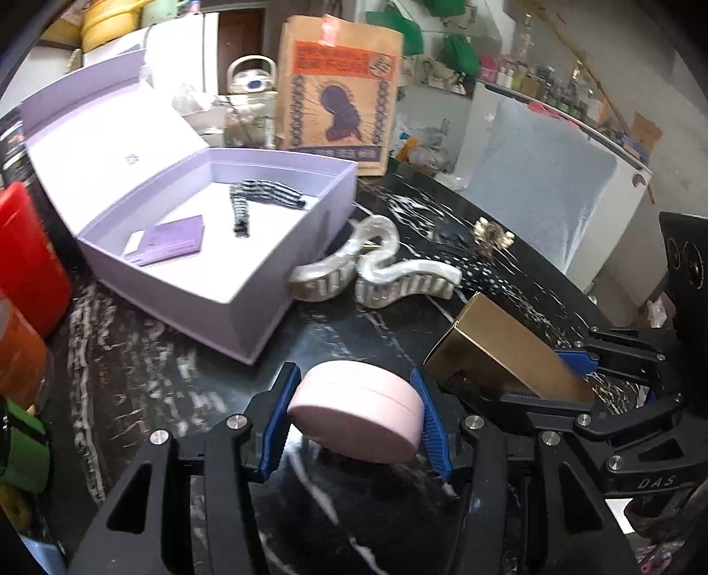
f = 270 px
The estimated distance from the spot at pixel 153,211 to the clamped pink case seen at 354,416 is 0.327 meters.
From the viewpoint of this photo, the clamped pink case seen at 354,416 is 0.074 meters away.
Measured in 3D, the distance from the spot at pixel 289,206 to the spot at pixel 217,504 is 0.292 meters.
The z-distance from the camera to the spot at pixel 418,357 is 0.183 meters.
